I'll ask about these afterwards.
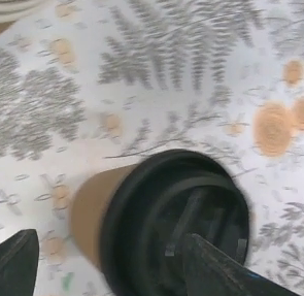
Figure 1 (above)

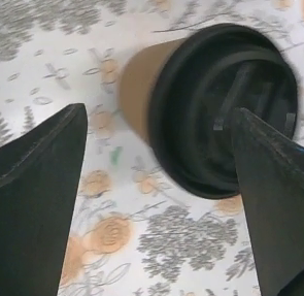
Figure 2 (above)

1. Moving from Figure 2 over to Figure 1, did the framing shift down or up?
up
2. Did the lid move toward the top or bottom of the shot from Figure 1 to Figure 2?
top
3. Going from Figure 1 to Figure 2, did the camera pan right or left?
left
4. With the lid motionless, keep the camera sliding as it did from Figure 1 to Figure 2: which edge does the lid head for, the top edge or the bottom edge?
the top edge
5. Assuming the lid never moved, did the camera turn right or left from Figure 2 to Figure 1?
right
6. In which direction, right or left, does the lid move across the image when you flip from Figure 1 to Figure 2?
right
